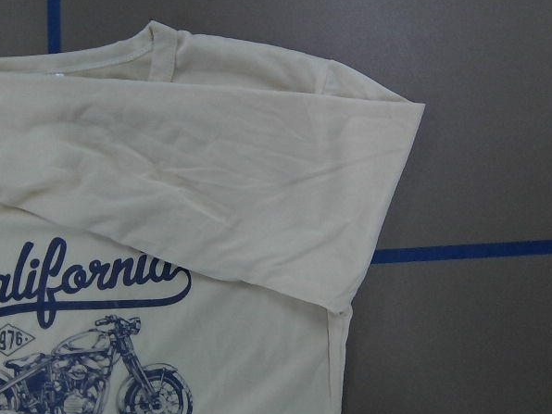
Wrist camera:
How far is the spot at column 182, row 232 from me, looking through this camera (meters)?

0.302m

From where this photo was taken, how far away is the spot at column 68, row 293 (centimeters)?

30.8cm

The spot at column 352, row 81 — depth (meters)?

0.306m

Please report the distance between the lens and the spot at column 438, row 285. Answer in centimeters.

29.9cm

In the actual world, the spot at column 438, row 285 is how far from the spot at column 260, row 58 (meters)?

0.206m

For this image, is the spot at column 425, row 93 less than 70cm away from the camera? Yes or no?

yes

